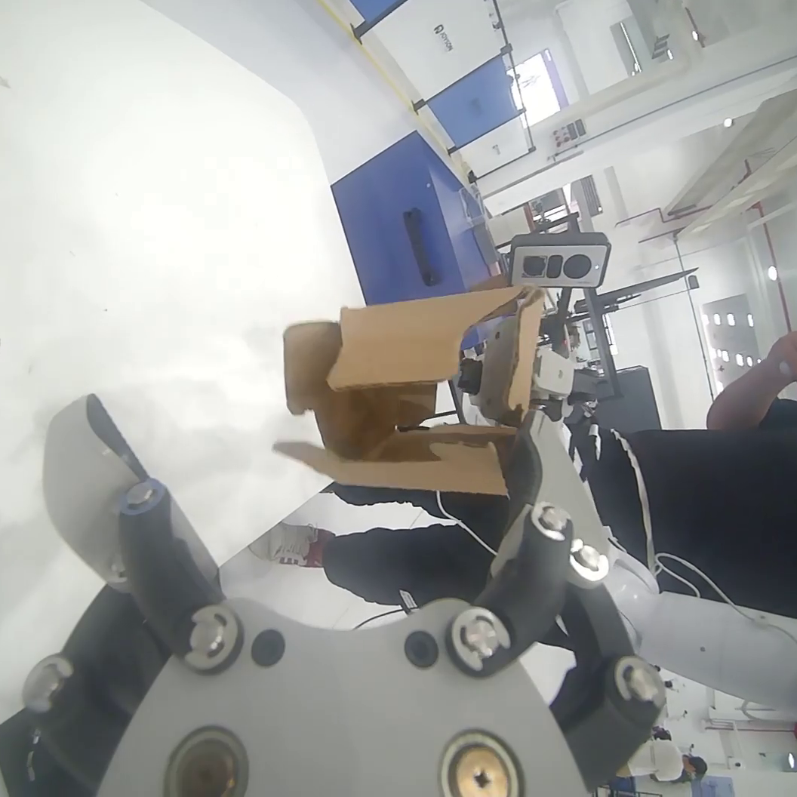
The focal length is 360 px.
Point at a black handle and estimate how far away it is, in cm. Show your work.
Pixel: (413, 216)
Edge pixels: (410, 209), (431, 285)
Apparent size = √((431 - 410)² + (285 - 209)²) = 79 px
Real size ≈ 14.1 cm
Distance = focal length · real size / apparent size = 360 · 14.1 / 79 = 64.3 cm
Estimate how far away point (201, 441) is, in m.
0.322
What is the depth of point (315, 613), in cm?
130.0
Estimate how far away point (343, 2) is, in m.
2.802
